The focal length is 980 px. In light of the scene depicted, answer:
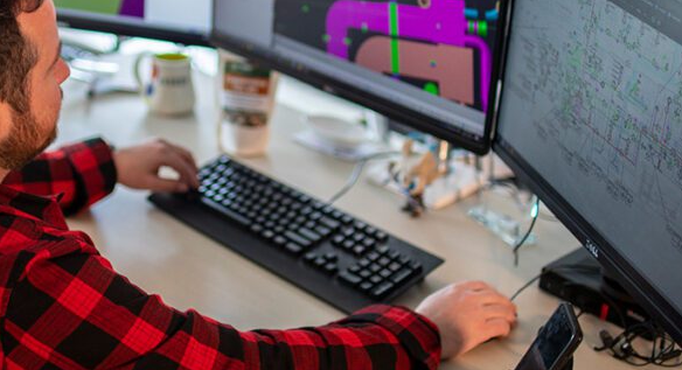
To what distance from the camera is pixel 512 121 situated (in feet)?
4.71

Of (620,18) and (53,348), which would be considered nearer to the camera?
(53,348)

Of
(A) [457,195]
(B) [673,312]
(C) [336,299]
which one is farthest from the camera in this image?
(A) [457,195]

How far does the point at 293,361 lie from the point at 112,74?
1.22 meters

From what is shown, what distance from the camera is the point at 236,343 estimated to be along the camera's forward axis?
1.05m

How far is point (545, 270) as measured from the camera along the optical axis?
4.66 ft

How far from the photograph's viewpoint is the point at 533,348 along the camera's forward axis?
1184 mm

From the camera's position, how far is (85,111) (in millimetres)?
1948

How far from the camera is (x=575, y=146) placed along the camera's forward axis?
127cm

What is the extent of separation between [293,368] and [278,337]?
0.05 metres

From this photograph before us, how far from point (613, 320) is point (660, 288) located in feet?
0.82

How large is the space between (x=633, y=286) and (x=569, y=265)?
0.92ft

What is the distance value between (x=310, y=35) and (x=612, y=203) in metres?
0.65

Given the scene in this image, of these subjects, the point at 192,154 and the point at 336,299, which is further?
the point at 192,154

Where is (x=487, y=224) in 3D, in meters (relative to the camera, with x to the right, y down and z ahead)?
(0.23, 0.06, 1.60)

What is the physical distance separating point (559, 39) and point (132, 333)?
2.19 feet

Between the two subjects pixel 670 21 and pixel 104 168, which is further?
pixel 104 168

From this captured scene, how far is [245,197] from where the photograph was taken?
5.21 feet

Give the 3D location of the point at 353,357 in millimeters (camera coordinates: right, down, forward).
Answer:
(13, 197, 1133)

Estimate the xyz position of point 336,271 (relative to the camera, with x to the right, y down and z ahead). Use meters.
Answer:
(-0.01, 0.12, 1.40)

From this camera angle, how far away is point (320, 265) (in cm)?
141

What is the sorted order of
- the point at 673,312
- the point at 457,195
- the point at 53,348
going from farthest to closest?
the point at 457,195 > the point at 673,312 > the point at 53,348

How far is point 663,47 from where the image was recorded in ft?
3.49
